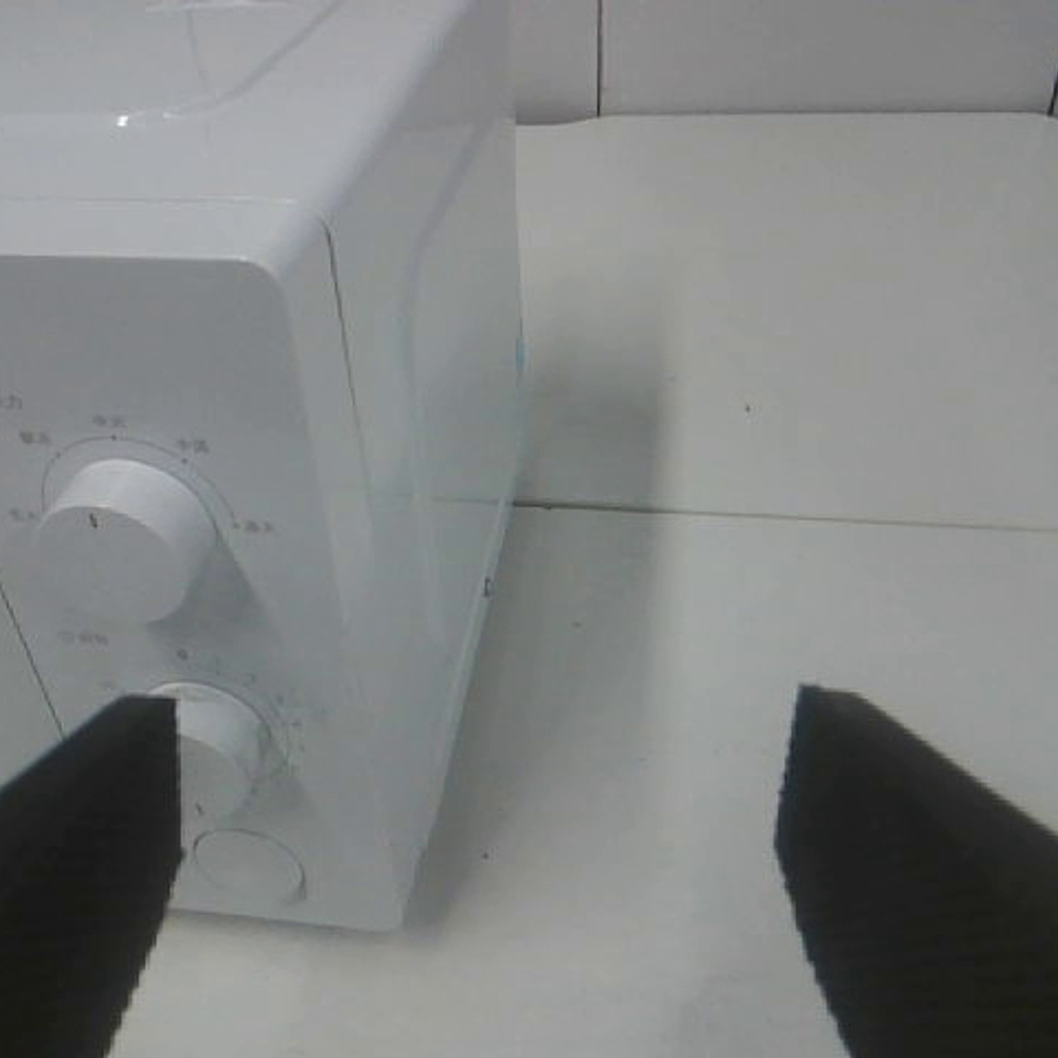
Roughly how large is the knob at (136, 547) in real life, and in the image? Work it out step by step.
True size ≈ 3.5 cm
Endpoints: (50, 504), (195, 577)
Apparent size = √((195 - 50)² + (577 - 504)²) = 162 px
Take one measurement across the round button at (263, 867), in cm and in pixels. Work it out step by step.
True size ≈ 3.5 cm
Endpoints: (194, 848), (302, 879)
Apparent size = √((302 - 194)² + (879 - 848)²) = 112 px
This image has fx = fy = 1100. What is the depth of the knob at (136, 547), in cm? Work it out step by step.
Distance = focal length × true size / apparent size = 1100 × 3.5 / 162 = 23.8 cm
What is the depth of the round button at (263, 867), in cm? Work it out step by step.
Distance = focal length × true size / apparent size = 1100 × 3.5 / 112 = 34.4 cm
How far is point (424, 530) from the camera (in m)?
0.366
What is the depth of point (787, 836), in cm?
11.9
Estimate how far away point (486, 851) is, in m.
0.402
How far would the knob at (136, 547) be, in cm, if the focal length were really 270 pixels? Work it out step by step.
Distance = focal length × true size / apparent size = 270 × 3.5 / 162 = 5.8 cm
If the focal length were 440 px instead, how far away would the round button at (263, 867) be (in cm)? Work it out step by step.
Distance = focal length × true size / apparent size = 440 × 3.5 / 112 = 13.8 cm
